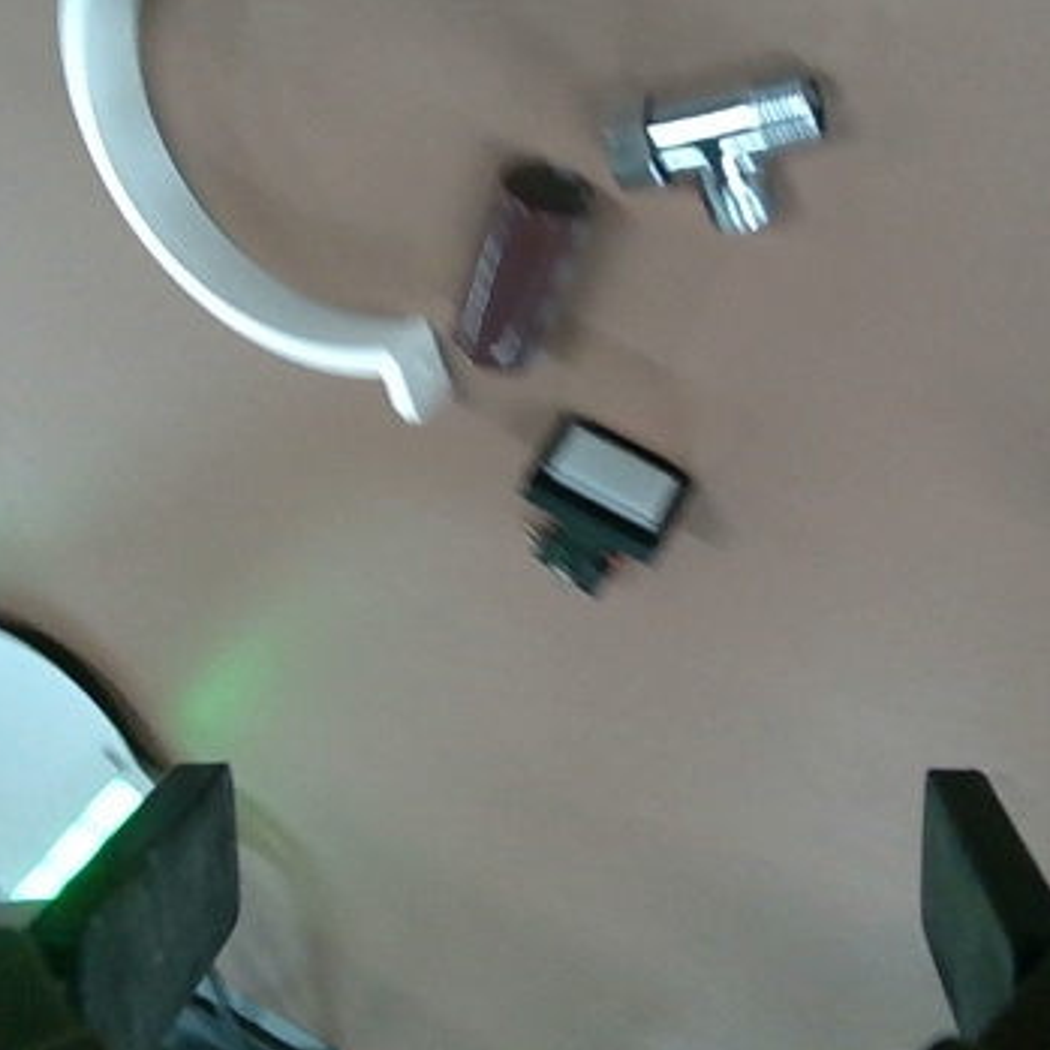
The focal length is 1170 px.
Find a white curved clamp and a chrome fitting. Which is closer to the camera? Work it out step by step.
White curved clamp: at (133, 139), depth ≈ 38.1 cm
Chrome fitting: at (729, 145), depth ≈ 30.8 cm
Comparison: 30.8 < 38.1
Answer: chrome fitting
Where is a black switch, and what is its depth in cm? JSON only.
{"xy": [603, 491], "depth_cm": 37.6}
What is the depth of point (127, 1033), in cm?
12.2
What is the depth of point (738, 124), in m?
0.304
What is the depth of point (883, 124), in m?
0.310
